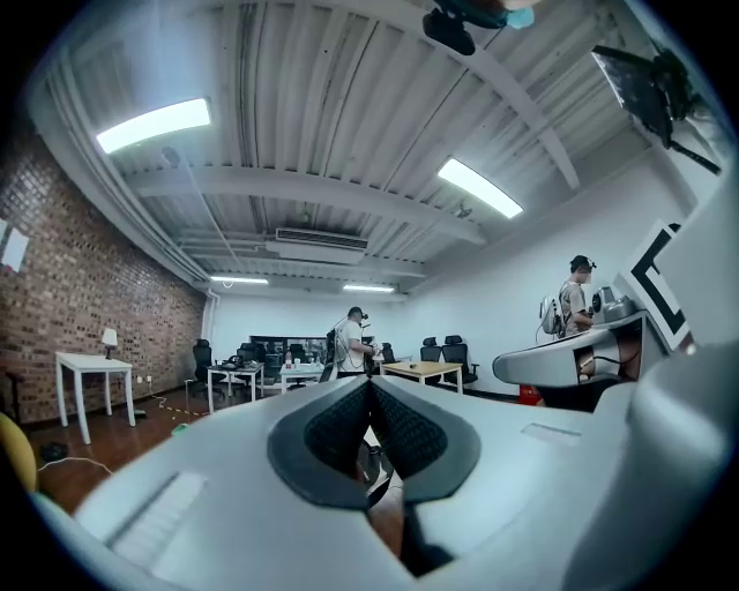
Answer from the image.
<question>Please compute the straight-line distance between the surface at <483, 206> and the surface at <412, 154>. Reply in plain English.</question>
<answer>The 3D distance between the surface at <483, 206> and the surface at <412, 154> comes to 1.45 m.</answer>
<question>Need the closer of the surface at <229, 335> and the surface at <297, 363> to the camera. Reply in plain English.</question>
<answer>Comparing the surface at <229, 335> with the surface at <297, 363>, the nearer to the camera is the surface at <297, 363>.</answer>
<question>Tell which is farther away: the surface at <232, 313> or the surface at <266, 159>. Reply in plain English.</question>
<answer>Of the pair the surface at <232, 313> and the surface at <266, 159>, the one farther out is the surface at <232, 313>.</answer>
